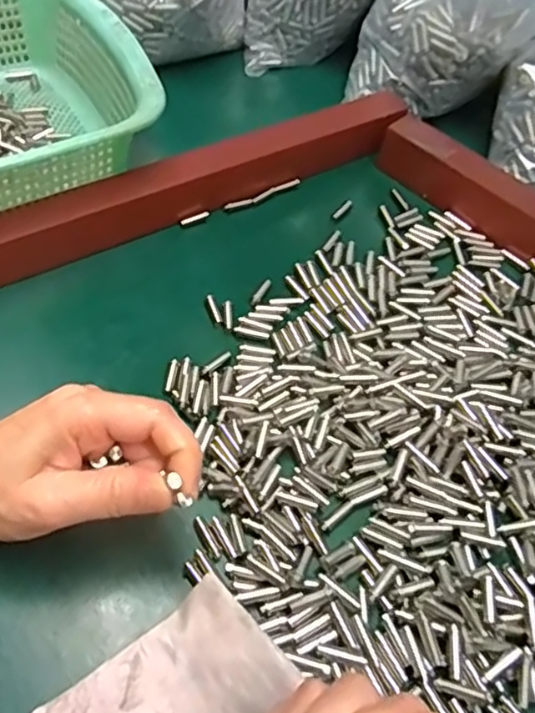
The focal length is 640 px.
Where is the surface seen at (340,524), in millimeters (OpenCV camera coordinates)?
(34, 81, 335)

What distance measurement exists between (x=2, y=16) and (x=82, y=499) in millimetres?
405

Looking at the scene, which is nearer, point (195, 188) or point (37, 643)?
point (37, 643)

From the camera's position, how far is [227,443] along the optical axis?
1.130 feet

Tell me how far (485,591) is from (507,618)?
1.7 centimetres

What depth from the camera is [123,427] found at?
0.259 m

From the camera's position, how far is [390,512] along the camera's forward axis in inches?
13.21

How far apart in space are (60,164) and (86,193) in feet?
0.093

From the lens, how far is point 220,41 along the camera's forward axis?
1.752 feet

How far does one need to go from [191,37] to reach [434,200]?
24.0 cm

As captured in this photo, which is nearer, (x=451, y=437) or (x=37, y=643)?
(x=37, y=643)

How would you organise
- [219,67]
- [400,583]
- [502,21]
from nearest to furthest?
[400,583] → [502,21] → [219,67]

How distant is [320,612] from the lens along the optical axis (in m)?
0.306

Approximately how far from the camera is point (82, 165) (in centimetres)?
37.8

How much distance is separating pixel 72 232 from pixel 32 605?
0.210 m

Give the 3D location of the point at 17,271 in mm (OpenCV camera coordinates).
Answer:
(-156, -53, 383)

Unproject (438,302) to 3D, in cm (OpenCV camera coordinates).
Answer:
(10.5, -3.6, 42.0)

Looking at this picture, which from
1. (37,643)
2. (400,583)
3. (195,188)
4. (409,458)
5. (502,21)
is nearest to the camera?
(37,643)

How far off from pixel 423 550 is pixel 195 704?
0.125 meters

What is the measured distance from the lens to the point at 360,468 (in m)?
0.351

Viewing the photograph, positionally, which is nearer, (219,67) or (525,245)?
(525,245)

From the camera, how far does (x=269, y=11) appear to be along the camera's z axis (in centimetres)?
52.3

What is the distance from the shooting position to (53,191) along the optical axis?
382mm
